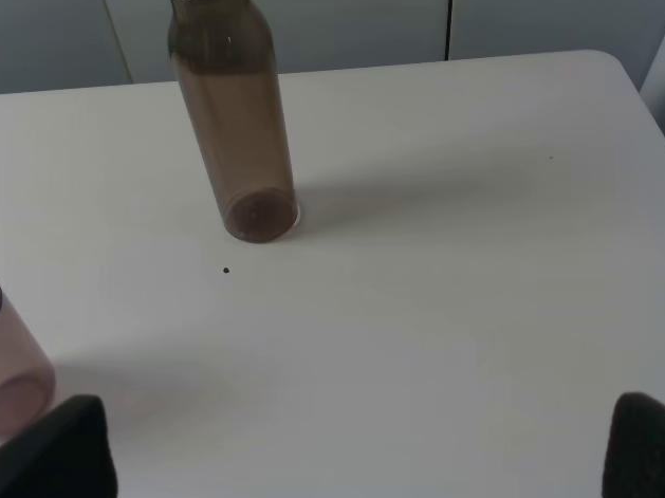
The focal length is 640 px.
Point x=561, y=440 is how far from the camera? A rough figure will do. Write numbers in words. thirty-nine centimetres
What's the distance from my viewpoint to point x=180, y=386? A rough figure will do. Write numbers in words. forty-two centimetres
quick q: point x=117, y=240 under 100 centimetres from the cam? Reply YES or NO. YES
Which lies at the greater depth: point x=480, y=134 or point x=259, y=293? point x=480, y=134
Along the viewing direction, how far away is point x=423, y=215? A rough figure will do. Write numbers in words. fifty-three centimetres
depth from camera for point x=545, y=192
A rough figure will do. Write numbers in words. fifty-four centimetres
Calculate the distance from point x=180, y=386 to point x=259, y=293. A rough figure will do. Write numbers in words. nine centimetres
